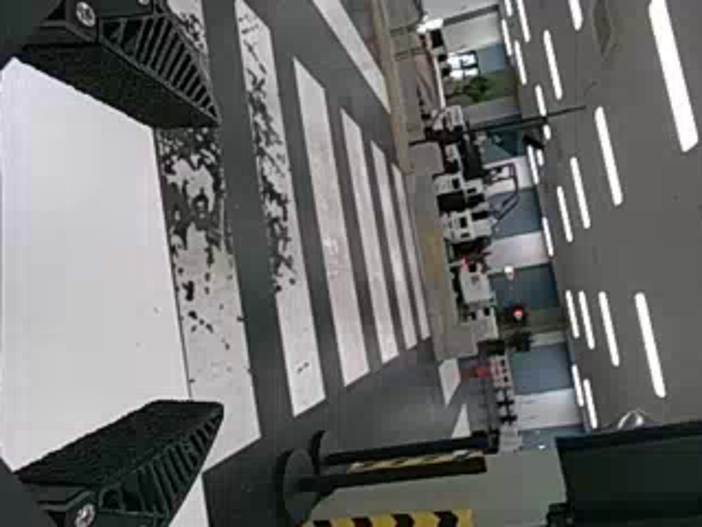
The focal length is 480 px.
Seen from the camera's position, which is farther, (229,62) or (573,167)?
(573,167)

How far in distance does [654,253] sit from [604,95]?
2096 mm

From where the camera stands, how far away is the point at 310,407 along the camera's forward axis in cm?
255.4

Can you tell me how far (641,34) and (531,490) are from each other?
13.318 feet

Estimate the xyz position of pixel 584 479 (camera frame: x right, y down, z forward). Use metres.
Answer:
(0.623, 0.577, 1.209)

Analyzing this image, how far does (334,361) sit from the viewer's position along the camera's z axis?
298.0cm

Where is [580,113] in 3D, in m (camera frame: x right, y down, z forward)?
(3.500, -2.297, 6.923)

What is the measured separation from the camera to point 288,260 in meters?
2.638

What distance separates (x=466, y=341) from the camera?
6309mm

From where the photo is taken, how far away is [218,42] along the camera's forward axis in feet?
7.741

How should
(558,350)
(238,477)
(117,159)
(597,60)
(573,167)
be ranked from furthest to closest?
(558,350) → (573,167) → (597,60) → (238,477) → (117,159)

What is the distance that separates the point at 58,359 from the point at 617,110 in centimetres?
597.8

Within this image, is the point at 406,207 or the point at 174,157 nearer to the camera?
the point at 174,157

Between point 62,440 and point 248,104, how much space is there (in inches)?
92.82

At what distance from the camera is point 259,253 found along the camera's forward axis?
2353mm

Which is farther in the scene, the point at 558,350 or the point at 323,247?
the point at 558,350

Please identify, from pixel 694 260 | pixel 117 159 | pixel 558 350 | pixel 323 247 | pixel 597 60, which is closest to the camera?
pixel 117 159

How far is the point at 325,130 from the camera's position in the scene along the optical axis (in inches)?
144.70

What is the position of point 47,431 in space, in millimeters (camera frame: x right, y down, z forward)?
(-237, 132, 398)

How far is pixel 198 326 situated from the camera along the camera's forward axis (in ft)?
5.948

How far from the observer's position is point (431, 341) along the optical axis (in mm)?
6189

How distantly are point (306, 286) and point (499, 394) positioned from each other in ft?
39.109

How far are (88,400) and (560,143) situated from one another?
9.567 m
